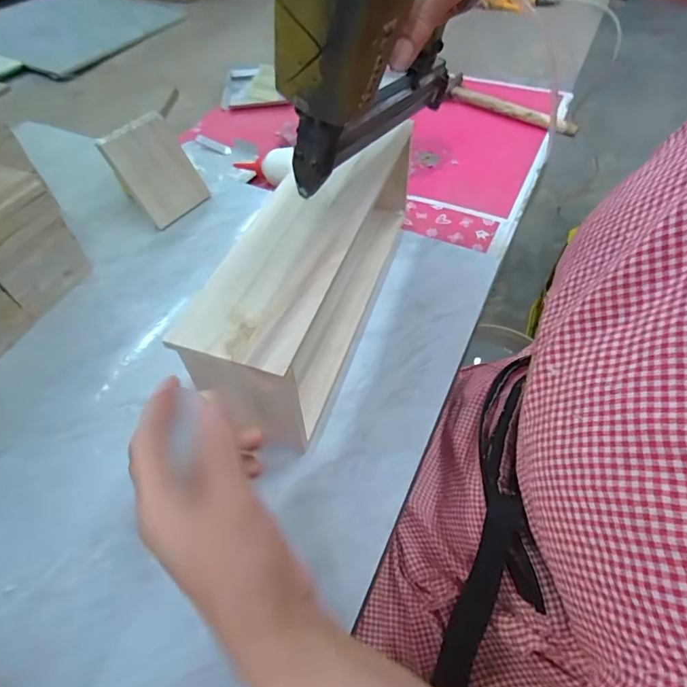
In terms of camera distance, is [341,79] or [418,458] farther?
[418,458]

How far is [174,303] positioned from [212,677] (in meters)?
0.337

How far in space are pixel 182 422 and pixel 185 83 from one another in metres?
0.887

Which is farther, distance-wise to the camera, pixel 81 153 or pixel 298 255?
pixel 81 153

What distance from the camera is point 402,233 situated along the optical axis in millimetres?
539

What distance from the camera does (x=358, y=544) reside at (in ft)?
1.079

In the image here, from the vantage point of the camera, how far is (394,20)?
8.74 inches

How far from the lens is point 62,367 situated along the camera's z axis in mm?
434

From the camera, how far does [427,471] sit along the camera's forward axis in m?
0.396

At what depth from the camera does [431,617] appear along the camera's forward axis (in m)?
0.335

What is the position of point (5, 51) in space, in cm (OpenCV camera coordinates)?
(-75.1, -65.0, 96.5)

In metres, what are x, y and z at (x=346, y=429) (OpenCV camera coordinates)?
(0.003, 0.074, 0.384)

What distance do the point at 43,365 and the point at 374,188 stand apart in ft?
1.192

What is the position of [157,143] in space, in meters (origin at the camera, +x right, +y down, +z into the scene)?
(-0.230, -0.248, 0.537)

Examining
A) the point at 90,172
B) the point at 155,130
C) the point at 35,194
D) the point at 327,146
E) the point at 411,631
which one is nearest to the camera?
the point at 327,146

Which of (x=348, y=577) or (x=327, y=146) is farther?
(x=348, y=577)

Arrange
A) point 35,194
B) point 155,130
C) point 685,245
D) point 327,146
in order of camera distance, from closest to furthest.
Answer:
point 685,245 < point 327,146 < point 35,194 < point 155,130

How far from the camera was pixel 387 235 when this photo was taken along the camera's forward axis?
0.531 meters

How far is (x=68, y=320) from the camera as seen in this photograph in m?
0.469

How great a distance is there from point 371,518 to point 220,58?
102.8 centimetres

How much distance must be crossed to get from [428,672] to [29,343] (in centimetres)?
46.8

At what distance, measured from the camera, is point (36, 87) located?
874 millimetres

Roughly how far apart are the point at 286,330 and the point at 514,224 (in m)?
0.399
